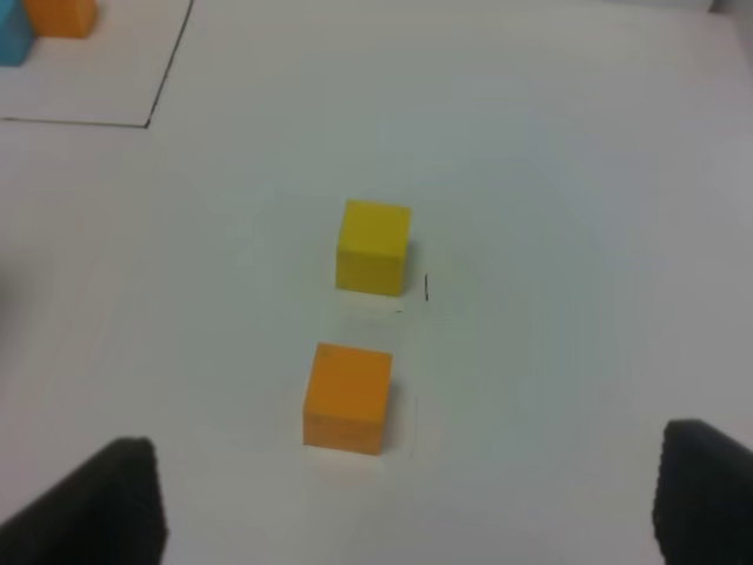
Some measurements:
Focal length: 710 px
Prompt: Out of the yellow cube and the orange block at column 348, row 385, which is closer to the end effector?
Response: That would be the orange block.

